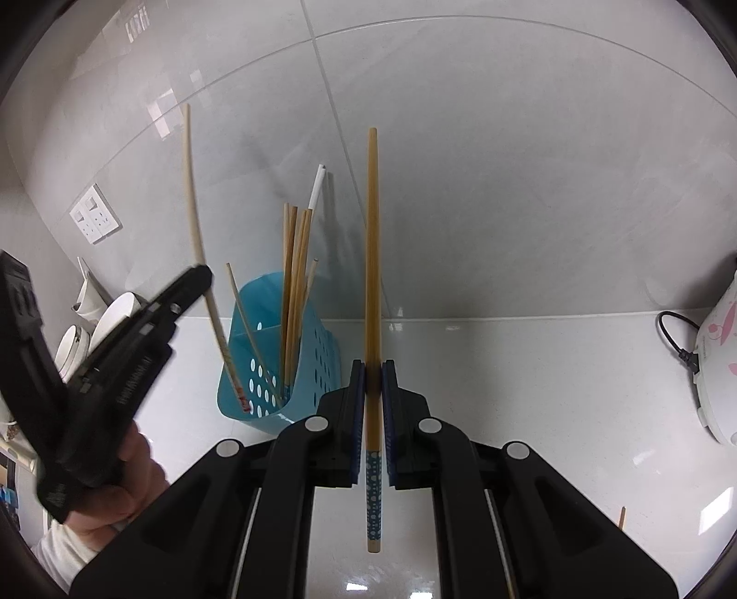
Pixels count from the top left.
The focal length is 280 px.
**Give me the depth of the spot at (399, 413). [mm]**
Depth: 87mm.

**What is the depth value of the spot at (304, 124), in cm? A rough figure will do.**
Roughly 19cm.

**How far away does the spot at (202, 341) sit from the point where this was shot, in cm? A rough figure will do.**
44cm.

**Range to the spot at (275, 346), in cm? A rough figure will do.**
28cm from the camera.

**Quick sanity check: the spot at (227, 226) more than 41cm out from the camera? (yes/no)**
No.

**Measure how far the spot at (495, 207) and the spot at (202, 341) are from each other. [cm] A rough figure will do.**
About 49cm.

